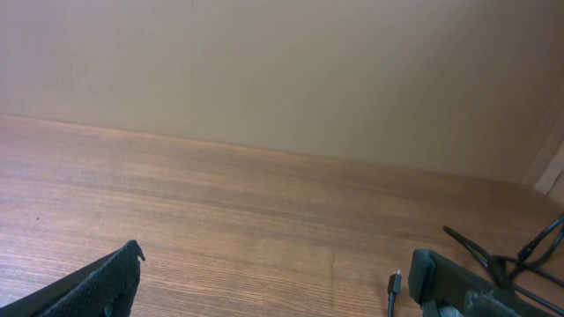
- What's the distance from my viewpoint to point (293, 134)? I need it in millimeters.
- 628mm
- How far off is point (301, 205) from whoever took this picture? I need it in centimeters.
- 45.9cm
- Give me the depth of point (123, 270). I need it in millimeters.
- 85mm
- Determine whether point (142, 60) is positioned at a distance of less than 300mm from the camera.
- no
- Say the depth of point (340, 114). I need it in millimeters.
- 604mm
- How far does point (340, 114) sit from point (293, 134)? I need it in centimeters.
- 10.9cm
